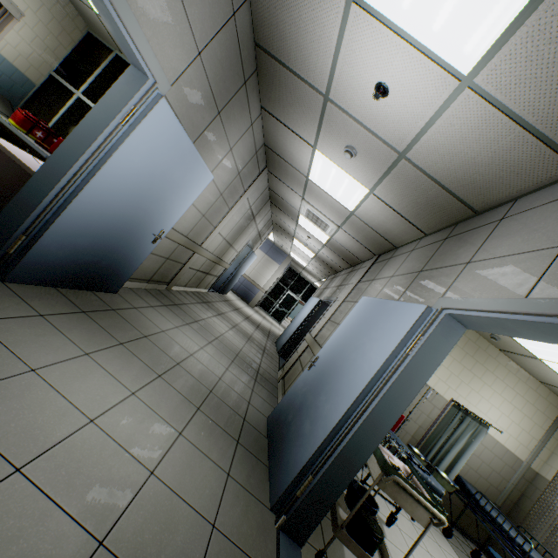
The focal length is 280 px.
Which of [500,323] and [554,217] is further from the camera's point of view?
[554,217]

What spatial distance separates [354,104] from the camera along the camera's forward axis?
2750 mm

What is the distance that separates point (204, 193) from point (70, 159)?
7.32ft

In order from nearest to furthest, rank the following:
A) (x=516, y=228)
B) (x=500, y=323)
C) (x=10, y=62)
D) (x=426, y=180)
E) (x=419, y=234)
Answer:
(x=500, y=323) < (x=516, y=228) < (x=426, y=180) < (x=419, y=234) < (x=10, y=62)

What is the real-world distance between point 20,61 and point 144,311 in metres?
6.01

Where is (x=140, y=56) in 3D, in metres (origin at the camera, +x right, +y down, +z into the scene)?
(-1.03, -1.65, 2.07)

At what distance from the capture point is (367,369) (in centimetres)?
236

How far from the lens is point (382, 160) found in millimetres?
3178

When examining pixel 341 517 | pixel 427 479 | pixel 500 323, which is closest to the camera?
pixel 500 323

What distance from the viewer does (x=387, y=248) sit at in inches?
203

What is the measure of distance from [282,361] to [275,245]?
8042 millimetres

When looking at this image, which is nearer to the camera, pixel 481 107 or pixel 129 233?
pixel 481 107

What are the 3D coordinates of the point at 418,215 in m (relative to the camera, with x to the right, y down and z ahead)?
(1.80, -0.81, 3.59)

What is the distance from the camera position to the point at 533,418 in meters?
5.54

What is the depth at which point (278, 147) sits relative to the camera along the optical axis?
4.70 m

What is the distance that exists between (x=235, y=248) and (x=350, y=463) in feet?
22.7

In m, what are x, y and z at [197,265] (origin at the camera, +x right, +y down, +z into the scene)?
(-1.89, -0.31, 6.46)

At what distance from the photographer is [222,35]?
2.58m

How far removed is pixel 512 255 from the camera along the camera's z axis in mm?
1938

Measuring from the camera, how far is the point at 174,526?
5.08 feet

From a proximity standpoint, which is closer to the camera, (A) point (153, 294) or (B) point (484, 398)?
(A) point (153, 294)

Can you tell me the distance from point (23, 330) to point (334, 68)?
3.35 m

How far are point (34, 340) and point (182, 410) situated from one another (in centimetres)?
127
